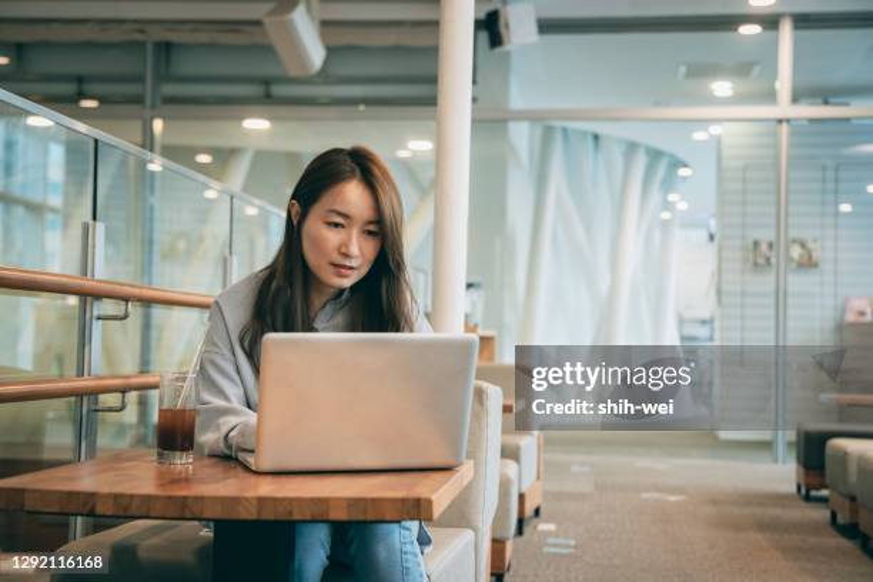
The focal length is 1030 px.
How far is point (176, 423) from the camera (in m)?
1.634
